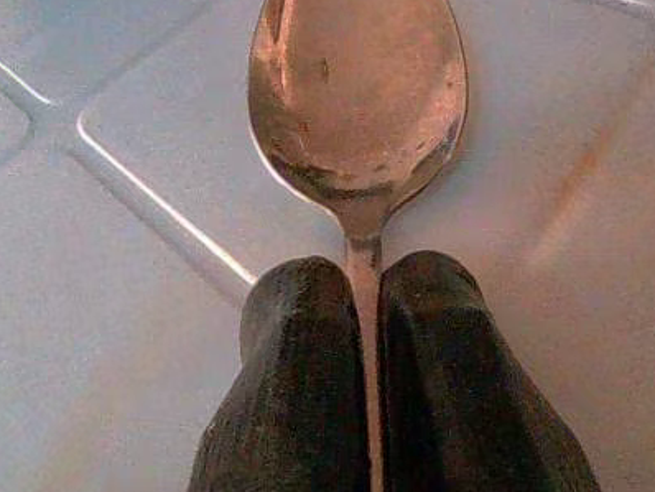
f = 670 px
Operator: Where in the image do you see the metal spoon, and how far from the camera (in cm)?
Robot: 357,66, 12 cm
Operator: Between point 627,423 and point 60,45, which is nearer the lens?
Robot: point 627,423
Operator: Judging from the image, how far is point 10,94 from point 83,130? In cm, please. No need to be exact. Just the number.
Robot: 3
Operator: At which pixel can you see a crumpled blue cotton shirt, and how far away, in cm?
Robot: not found
